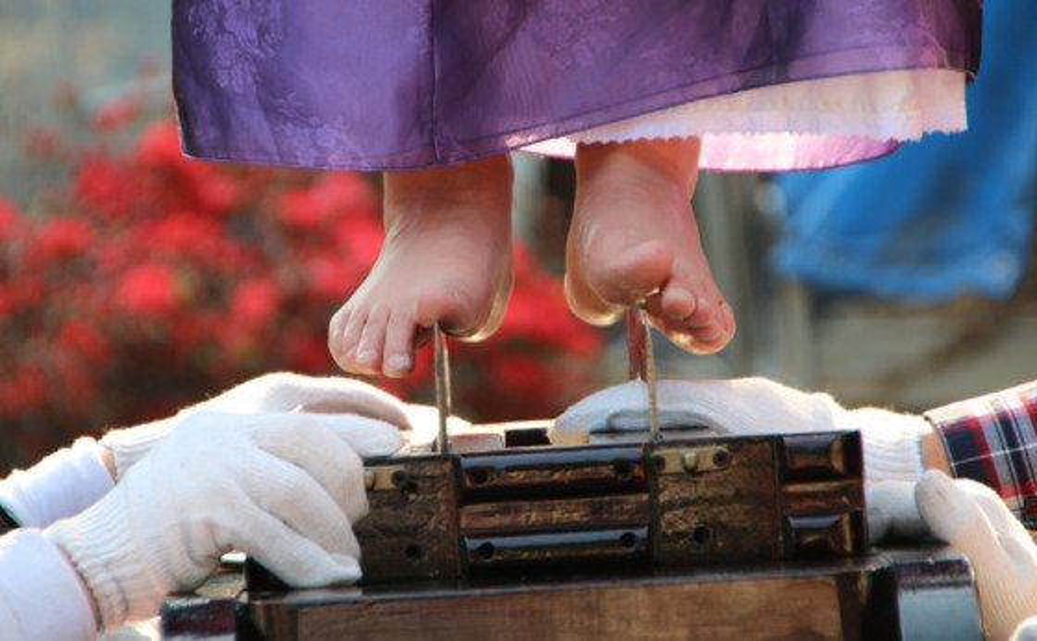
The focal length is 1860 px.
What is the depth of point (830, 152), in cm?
133.3
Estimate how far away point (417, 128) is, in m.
1.134
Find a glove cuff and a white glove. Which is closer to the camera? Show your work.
Glove cuff: pixel (110, 562), depth: about 100.9 cm
White glove: pixel (750, 419), depth: about 111.5 cm
Comparison: 100.9 < 111.5
Answer: glove cuff
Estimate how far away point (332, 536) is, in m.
0.973
